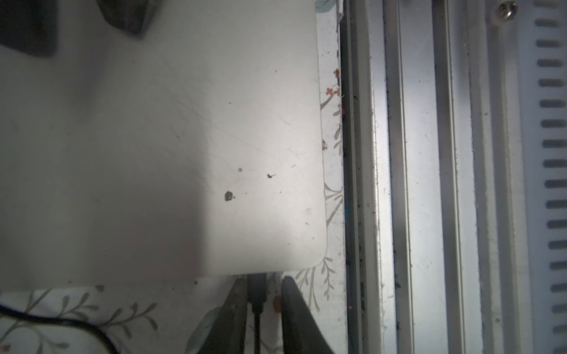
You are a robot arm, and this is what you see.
**What translation of the gripper, in its own frame, lands the fingertips on the laptop located at (154, 153)? Round it.**
Your fingertips get to the laptop located at (154, 153) if you move the hand 5 centimeters left, 6 centimeters up and 2 centimeters forward.

**From the camera, how far is the black charger plug located at (257, 289)? Round it.**
The photo places the black charger plug located at (257, 289) at a depth of 10 centimeters.

